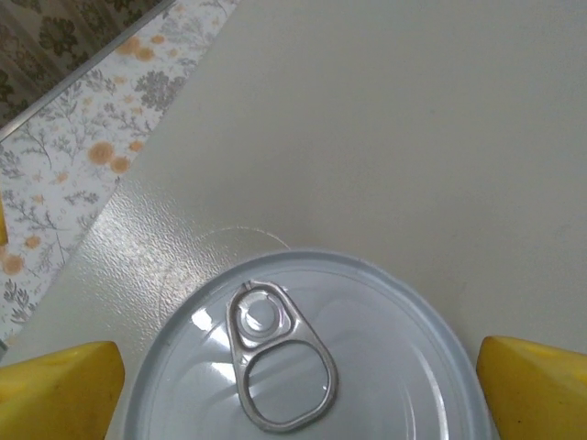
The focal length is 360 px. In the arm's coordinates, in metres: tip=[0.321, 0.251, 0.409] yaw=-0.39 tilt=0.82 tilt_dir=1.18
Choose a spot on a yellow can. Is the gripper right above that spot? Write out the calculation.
Yellow can: pixel (303, 348)
Spot straight below the gripper: (299, 358)
Gap right in the image ≈ 0.002 m
Gap up in the image ≈ 0.003 m
Image right, in the arm's axes = (cos(yaw), sin(yaw)) = (cos(-0.39), sin(-0.39)) = (0.925, -0.380)
Image up, in the arm's axes = (-sin(yaw), cos(yaw)) = (0.380, 0.925)
Move = gap right × image right + gap up × image up = 0.002 × (0.925, -0.380) + 0.003 × (0.380, 0.925) = (0.003, 0.002) m
Goal = tip + move = (0.321, 0.251) + (0.003, 0.002) = (0.324, 0.253) m
Length of the move = √(0.003² + 0.002²) = 0.004 m
Lined up (within 0.02 m)? 0.004 < 0.02, so yes
